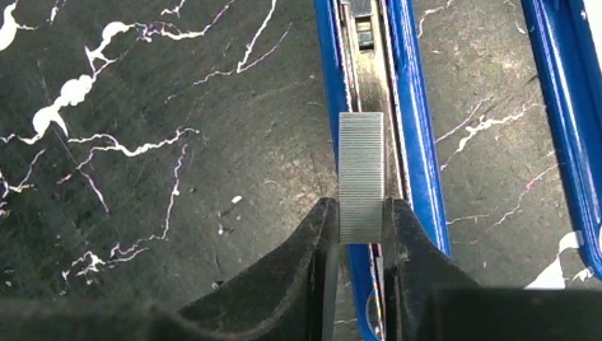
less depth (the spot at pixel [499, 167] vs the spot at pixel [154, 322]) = The spot at pixel [154, 322]
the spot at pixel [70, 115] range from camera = 216 mm
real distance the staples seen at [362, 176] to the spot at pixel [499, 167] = 70 mm
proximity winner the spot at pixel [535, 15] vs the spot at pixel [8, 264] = The spot at pixel [535, 15]
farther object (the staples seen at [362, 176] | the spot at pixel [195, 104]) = The spot at pixel [195, 104]
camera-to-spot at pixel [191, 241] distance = 215 mm
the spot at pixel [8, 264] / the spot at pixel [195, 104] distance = 96 mm
